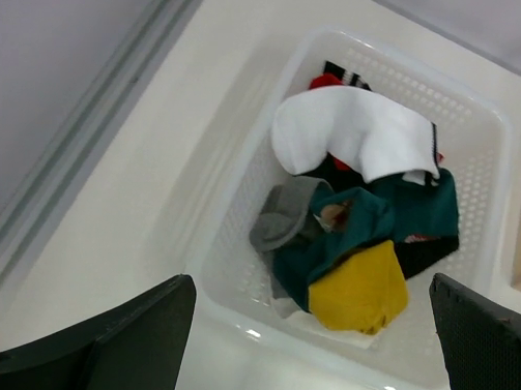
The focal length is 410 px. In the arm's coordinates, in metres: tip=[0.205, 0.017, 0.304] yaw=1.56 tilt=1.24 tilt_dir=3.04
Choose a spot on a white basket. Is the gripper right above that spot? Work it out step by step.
White basket: at (402, 363)
Where the gripper would land: (248, 337)
Offset right in the picture ~ 0.167 m
Offset up in the picture ~ -0.015 m
Picture right, in the arm's axes = (cos(yaw), sin(yaw)) = (cos(1.56), sin(1.56)) = (0.011, 1.000)
Picture up, in the arm's axes = (-sin(yaw), cos(yaw)) = (-1.000, 0.011)
Move = offset right * picture right + offset up * picture up = 0.167 * (0.011, 1.000) + (-0.015) * (-1.000, 0.011) = (0.017, 0.167) m
Goal = tip + move = (0.205, 0.017) + (0.017, 0.167) = (0.222, 0.184) m
Distance to move = sqrt(0.017**2 + 0.167**2) = 0.168 m
Lined up (within 0.02 m)? 0.168 >= 0.02, so no
